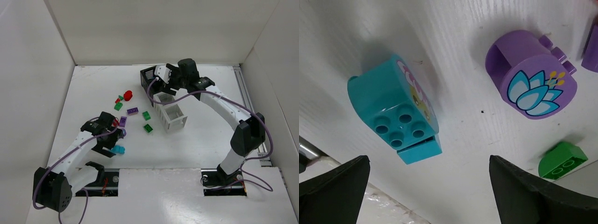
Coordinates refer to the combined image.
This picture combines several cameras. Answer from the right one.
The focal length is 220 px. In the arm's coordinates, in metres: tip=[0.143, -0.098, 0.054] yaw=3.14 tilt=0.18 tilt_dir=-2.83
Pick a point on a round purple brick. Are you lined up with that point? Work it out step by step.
Round purple brick: at (532, 75)
Where the gripper would land: (424, 142)
Offset right in the picture ≈ 0.067 m
Offset up in the picture ≈ 0.050 m
Picture right, in the arm's axes = (cos(yaw), sin(yaw)) = (cos(3.14), sin(3.14)) = (-1.000, 0.002)
Picture up, in the arm's axes = (-sin(yaw), cos(yaw)) = (-0.002, -1.000)
Move = offset right × picture right + offset up × picture up = 0.067 × (-1.000, 0.002) + 0.050 × (-0.002, -1.000) = (-0.067, -0.050) m
New position = tip + move = (0.143, -0.098) + (-0.067, -0.050) = (0.076, -0.148) m
Distance to move = √((-0.067)² + (-0.050)²) = 0.084 m
Lined up (within 0.02 m)? 0.084 ≥ 0.02, so no
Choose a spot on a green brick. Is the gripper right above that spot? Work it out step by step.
Green brick: at (559, 161)
Where the gripper would land: (424, 142)
Offset right in the picture ≈ 0.152 m
Offset up in the picture ≈ -0.079 m
Picture right, in the arm's axes = (cos(yaw), sin(yaw)) = (cos(3.14), sin(3.14)) = (-1.000, 0.002)
Picture up, in the arm's axes = (-sin(yaw), cos(yaw)) = (-0.002, -1.000)
Move = offset right × picture right + offset up × picture up = 0.152 × (-1.000, 0.002) + (-0.079) × (-0.002, -1.000) = (-0.152, 0.079) m
New position = tip + move = (0.143, -0.098) + (-0.152, 0.079) = (-0.009, -0.019) m
Distance to move = √((-0.152)² + 0.079²) = 0.171 m
Lined up (within 0.02 m)? 0.171 ≥ 0.02, so no
